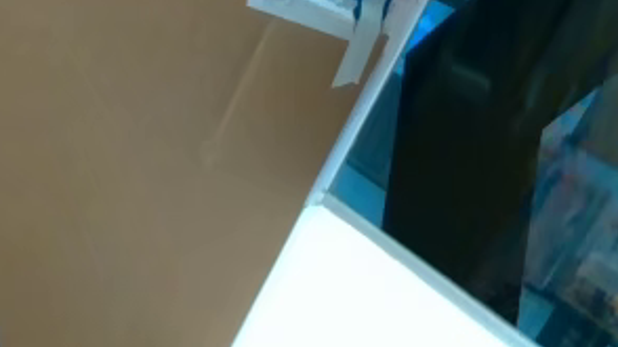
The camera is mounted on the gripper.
In this picture, how far from the camera is point (x=131, y=299) (centimetres)? Round it. -> ~76 cm
Please verify whether the lens is less than 50 cm from point (x=192, y=66). (yes/no) -> no
Check which of point (x=480, y=184) and point (x=72, y=188) is farther from the camera. -> point (x=480, y=184)
